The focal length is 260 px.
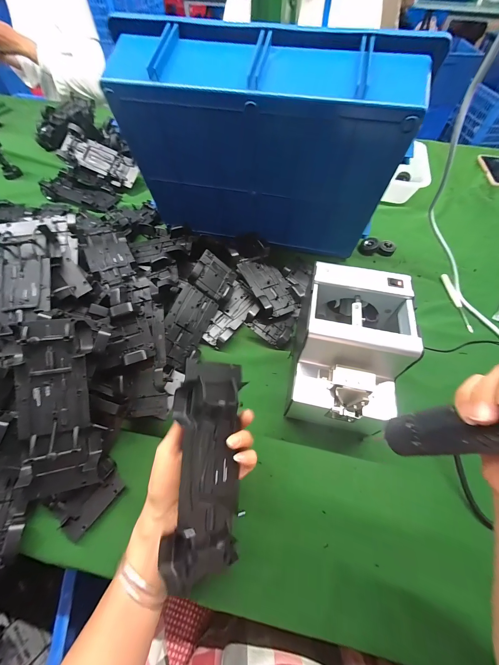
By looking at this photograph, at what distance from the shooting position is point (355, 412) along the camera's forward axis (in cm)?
30.9

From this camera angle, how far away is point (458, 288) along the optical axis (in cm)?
49.8

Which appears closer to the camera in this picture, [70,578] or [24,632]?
[70,578]

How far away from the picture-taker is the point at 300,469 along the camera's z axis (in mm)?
348

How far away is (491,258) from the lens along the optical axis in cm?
56.5

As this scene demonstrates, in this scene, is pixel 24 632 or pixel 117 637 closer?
pixel 117 637

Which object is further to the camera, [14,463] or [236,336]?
[236,336]

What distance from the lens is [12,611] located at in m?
0.484

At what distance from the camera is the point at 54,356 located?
0.296m

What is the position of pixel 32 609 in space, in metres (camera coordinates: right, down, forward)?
(-0.429, 0.548, 0.504)

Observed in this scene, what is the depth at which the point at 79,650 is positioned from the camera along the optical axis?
9.08 inches

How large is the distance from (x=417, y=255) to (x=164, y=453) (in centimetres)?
64.6

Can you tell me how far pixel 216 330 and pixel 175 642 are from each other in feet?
1.446

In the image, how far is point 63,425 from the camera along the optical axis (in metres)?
0.294

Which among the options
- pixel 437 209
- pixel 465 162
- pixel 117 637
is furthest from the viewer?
pixel 465 162

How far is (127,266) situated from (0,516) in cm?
35.5

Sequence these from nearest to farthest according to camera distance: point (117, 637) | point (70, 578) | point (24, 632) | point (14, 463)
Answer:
point (117, 637) → point (14, 463) → point (70, 578) → point (24, 632)

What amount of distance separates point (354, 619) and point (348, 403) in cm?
22.5

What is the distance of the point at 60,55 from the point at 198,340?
122.2cm

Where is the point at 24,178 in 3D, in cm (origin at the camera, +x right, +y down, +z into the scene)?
(-63.8, -43.6, 72.2)

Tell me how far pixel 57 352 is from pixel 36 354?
19 mm

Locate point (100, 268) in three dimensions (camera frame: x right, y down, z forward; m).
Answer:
(-0.244, -0.104, 0.418)

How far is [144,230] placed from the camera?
1.712 ft
